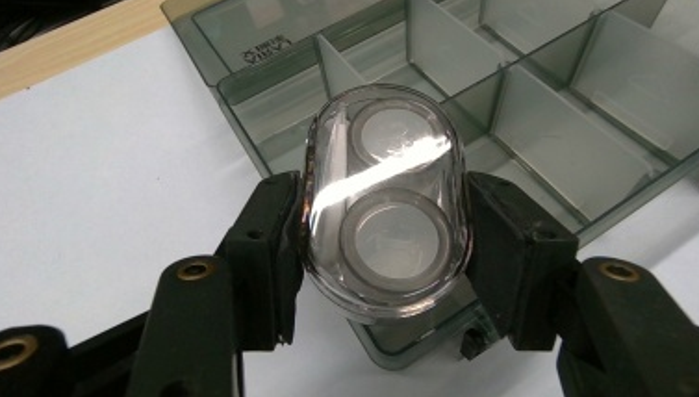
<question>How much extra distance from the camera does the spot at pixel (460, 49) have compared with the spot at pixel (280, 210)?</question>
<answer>About 8 centimetres</answer>
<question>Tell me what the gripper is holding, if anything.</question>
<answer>The gripper is holding a clear, rounded plastic case with two circular shapes in it.</answer>
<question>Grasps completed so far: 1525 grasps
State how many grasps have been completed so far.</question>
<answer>So far, 1525 grasps have been completed.</answer>
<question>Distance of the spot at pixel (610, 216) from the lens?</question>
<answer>About 11 centimetres</answer>
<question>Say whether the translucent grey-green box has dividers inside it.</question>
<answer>Yes, the box has dividers that split it into compartments.</answer>
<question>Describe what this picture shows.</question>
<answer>A black two-jawed gripper holds a small clear plastic case above a translucent grey-green box with dividers, which sits on a white surface.</answer>
